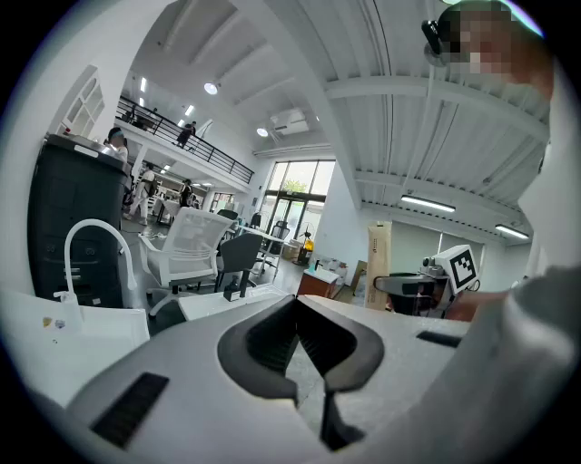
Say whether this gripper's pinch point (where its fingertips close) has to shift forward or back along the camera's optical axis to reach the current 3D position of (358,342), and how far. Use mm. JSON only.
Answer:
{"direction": "back", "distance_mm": 64}

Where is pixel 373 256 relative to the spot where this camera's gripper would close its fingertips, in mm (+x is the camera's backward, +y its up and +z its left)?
(-126, 2, -145)

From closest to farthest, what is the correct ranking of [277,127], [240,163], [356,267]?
[356,267] → [277,127] → [240,163]

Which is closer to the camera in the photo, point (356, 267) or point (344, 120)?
point (344, 120)

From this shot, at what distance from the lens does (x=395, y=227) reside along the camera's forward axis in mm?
3742

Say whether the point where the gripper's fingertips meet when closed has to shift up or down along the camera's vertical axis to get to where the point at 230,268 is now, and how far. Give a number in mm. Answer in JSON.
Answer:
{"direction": "down", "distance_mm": 301}

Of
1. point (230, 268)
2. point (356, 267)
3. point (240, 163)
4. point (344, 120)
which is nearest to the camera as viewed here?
point (230, 268)

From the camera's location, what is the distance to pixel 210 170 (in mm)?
4768

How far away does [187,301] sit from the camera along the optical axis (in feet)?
1.655

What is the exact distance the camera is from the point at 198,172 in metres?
4.713

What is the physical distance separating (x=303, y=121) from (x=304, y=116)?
227 millimetres

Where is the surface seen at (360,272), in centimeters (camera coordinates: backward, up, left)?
(-384.5, -132.8, -208.3)

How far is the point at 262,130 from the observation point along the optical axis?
4.816m

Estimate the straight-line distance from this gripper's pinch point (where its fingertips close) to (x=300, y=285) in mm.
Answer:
1874

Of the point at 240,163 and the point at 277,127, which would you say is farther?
the point at 240,163

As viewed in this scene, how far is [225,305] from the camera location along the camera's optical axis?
0.609m

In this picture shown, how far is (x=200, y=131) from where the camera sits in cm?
406.7

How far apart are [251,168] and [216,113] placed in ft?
9.679

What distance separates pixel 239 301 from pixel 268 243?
1668mm

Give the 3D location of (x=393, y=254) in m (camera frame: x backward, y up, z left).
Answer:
(-3.643, -0.778, -3.105)

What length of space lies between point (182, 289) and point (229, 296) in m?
0.937

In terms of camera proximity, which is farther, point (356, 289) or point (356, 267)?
point (356, 267)

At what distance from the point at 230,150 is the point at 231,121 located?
4.135 ft

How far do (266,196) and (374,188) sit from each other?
4.600 metres

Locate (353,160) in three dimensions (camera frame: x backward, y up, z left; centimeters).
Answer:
(-222.4, 124.3, -110.5)

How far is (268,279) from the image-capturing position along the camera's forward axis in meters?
2.431

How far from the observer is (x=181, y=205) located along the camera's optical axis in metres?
3.081
